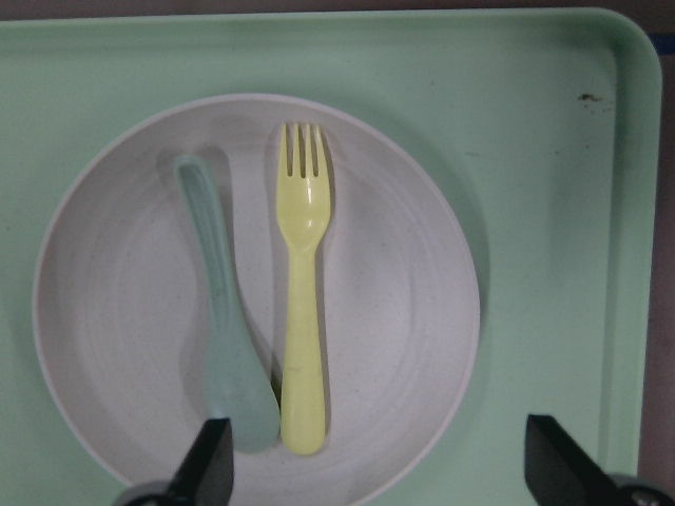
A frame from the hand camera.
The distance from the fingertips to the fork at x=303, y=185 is 11.3 centimeters.
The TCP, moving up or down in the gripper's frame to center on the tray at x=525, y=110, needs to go 11.9 centimeters up.
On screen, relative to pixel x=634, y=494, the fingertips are higher.
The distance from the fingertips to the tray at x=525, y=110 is 16.6 centimeters.
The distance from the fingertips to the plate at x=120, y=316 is 14.4 centimeters.
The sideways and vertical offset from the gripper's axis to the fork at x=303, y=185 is 2.9 centimeters to the left and 8.3 centimeters up.
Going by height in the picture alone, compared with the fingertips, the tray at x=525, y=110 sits higher.
